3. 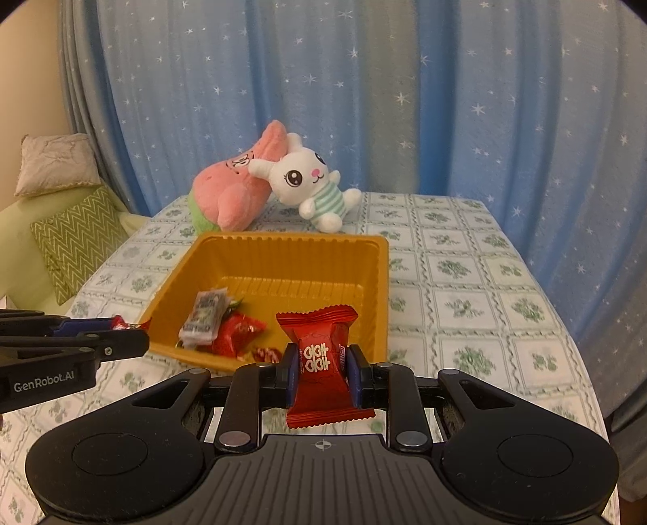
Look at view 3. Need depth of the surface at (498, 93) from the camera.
0.481 meters

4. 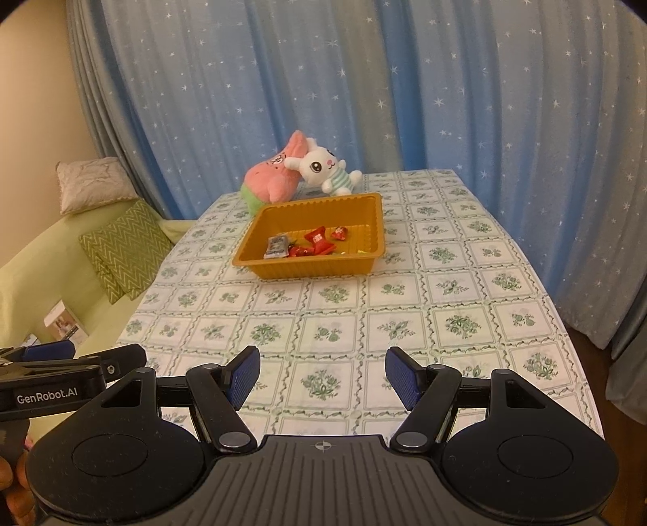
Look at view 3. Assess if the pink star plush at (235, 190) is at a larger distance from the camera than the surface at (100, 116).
no

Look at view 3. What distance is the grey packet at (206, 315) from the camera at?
0.321 meters

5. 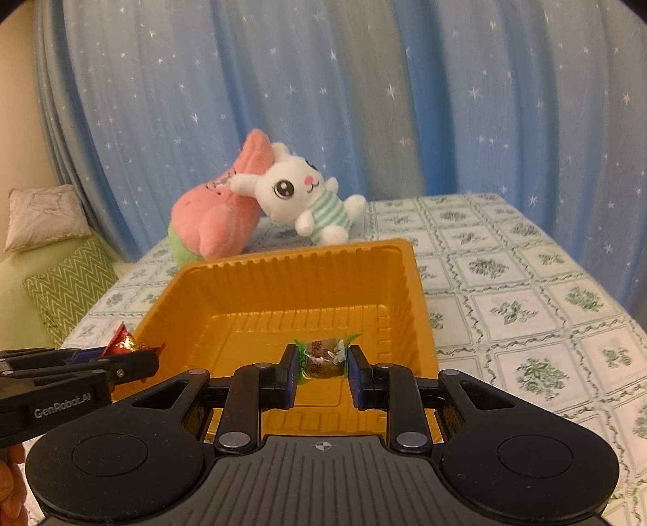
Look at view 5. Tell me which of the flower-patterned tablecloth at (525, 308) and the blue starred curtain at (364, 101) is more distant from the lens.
the blue starred curtain

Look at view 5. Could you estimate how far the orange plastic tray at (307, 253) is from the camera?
0.308 meters

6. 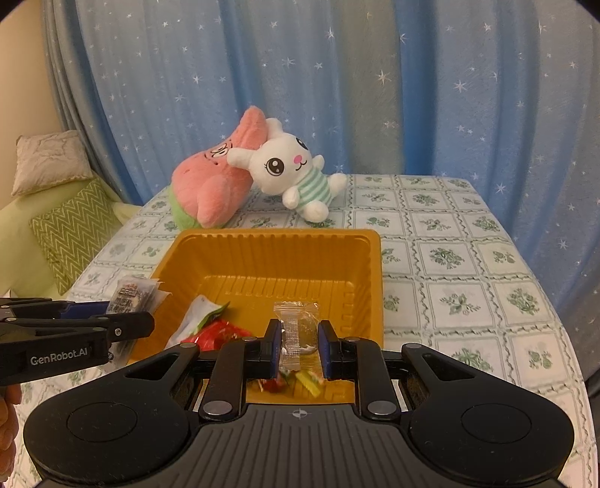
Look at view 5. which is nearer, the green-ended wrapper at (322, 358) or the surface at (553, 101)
the green-ended wrapper at (322, 358)

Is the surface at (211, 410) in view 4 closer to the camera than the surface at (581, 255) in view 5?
yes

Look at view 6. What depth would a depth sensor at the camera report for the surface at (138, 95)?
0.793 meters

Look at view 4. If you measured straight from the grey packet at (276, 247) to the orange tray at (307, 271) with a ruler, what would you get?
0.080 meters

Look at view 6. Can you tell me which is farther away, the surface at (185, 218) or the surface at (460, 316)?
the surface at (185, 218)

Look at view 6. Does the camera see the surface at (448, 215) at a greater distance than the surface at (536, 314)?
yes

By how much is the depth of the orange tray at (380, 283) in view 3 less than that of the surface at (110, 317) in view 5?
0.085 meters

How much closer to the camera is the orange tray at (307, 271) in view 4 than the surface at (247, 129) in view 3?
0.270 meters

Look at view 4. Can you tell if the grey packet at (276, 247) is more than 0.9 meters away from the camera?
no

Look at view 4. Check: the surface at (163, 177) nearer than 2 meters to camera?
yes

